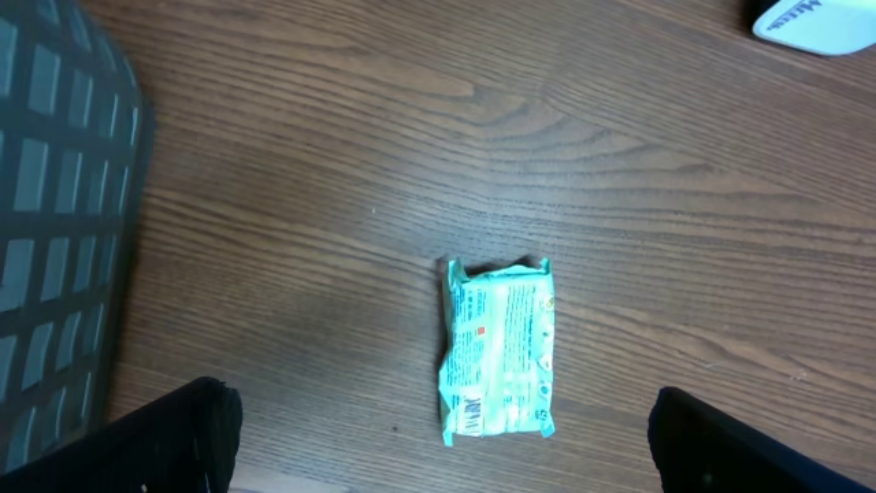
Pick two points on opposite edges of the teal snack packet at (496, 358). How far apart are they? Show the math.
Actual size ≈ 11.0 cm
Edges: (496, 271), (496, 434)
Size in pixels = 434 - 271 = 163 px
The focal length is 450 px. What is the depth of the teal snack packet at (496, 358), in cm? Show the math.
Distance = focal length × actual size / size in pixels = 450 × 11.0 / 163 = 30.4 cm
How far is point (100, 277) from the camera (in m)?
0.23
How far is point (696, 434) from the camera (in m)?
0.08
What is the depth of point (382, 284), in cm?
29.8
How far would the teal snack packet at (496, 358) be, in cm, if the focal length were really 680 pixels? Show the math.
Distance = focal length × actual size / size in pixels = 680 × 11.0 / 163 = 45.9 cm
